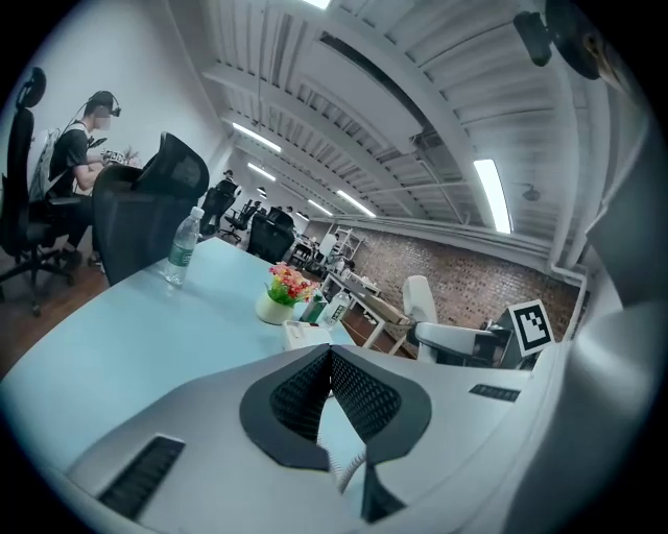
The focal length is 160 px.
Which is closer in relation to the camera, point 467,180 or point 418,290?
point 418,290

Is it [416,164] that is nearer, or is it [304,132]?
[416,164]

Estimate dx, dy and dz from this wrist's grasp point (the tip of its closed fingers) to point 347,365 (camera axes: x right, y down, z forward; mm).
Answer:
(1, 5, -28)

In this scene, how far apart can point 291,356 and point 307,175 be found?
5162mm

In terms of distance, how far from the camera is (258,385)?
5.6 centimetres

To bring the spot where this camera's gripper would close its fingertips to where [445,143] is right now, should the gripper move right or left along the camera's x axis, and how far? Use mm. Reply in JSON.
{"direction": "right", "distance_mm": 1153}

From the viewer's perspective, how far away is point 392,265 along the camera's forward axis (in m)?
3.642

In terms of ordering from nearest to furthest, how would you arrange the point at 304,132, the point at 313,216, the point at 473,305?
the point at 473,305 → the point at 304,132 → the point at 313,216

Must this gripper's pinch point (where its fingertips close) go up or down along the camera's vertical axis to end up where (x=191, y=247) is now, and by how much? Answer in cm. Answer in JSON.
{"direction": "up", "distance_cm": 9.8}

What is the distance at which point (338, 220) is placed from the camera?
5.115 meters

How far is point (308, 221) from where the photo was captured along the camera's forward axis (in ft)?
16.326

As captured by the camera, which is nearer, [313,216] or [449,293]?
[449,293]

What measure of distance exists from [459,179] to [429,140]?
29.72 inches

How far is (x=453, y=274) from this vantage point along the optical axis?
2.428 meters

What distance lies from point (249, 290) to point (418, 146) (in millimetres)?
2318

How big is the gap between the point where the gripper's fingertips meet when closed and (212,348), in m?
0.320

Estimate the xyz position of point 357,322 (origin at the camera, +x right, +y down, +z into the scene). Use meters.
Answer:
(0.510, 1.147, 2.976)

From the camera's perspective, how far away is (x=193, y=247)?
0.338m

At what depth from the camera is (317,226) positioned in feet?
16.660

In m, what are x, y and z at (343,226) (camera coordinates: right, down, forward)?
(0.413, -1.275, 5.191)

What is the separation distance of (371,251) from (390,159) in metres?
2.596

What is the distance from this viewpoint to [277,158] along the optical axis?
12.923 feet

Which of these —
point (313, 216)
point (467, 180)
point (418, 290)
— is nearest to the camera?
point (418, 290)

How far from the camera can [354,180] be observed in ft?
12.376

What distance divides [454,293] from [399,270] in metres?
1.334

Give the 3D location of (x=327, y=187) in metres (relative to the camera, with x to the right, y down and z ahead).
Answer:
(-0.135, -2.421, 4.618)

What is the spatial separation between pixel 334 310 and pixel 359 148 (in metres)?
2.842
